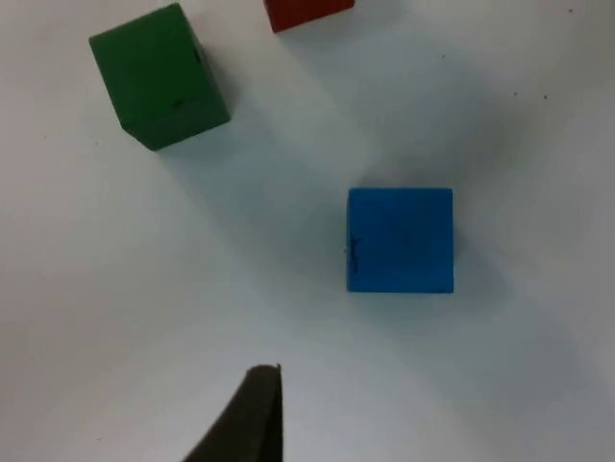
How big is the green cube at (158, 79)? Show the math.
True span ≈ 6.4 cm
Edges: (134, 20), (183, 139)
Span in pixels = √((183 − 134)² + (139 − 20)²) = 129 px
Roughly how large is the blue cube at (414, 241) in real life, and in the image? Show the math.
True span ≈ 4.9 cm
Edges: (347, 241), (453, 241)
Span in pixels = 453 − 347 = 106 px
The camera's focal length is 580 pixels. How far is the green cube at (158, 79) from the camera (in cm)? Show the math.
Distance from the camera = focal length × true span / span in pixels = 580 × 6.4 / 129 = 28.8 cm
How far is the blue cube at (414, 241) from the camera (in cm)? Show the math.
Distance from the camera = focal length × true span / span in pixels = 580 × 4.9 / 106 = 26.8 cm
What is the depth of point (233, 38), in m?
0.34
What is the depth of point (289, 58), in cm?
33.3
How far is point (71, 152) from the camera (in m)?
0.34
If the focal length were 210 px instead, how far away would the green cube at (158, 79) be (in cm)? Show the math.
Distance from the camera = focal length × true span / span in pixels = 210 × 6.4 / 129 = 10.4 cm
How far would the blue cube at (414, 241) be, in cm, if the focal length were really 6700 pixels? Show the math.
Distance from the camera = focal length × true span / span in pixels = 6700 × 4.9 / 106 = 309.7 cm
